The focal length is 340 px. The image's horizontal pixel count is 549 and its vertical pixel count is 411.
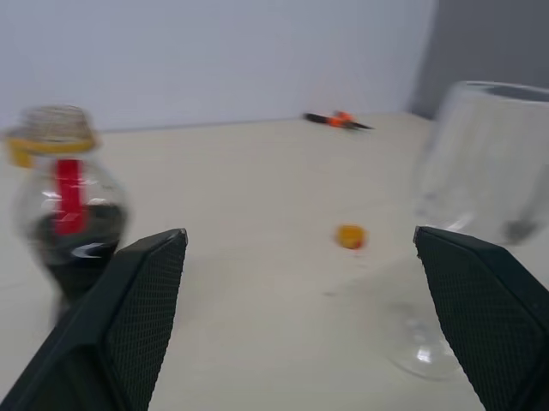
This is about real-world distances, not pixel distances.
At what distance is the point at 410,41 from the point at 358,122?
255mm

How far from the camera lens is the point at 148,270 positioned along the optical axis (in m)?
0.074

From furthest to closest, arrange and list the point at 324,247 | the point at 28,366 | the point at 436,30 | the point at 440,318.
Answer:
the point at 436,30, the point at 324,247, the point at 440,318, the point at 28,366

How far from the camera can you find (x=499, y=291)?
0.067 meters

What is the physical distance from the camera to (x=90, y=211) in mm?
173

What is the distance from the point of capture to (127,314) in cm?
6.3

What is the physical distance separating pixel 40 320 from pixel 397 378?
0.249m

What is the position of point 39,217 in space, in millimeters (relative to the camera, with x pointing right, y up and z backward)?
(-119, -6, -169)

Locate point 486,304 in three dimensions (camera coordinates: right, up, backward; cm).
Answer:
(4.5, -2.1, -7.0)

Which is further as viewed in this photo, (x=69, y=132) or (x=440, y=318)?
(x=69, y=132)

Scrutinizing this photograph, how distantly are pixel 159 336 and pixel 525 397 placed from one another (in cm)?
7.4

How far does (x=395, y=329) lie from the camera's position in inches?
10.04

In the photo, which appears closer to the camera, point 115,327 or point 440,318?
point 115,327

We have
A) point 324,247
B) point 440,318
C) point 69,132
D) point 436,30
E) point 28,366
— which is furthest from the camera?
point 436,30

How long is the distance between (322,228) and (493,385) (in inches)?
12.14

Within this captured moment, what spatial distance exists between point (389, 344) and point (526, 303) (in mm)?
202

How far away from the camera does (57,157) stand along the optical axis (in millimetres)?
166

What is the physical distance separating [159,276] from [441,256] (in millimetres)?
72

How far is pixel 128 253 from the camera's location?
77mm

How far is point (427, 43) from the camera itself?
84.0 centimetres

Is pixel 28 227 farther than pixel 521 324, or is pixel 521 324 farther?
pixel 28 227

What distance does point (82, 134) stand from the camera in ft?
0.571

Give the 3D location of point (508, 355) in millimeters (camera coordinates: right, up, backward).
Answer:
(45, -29, -65)
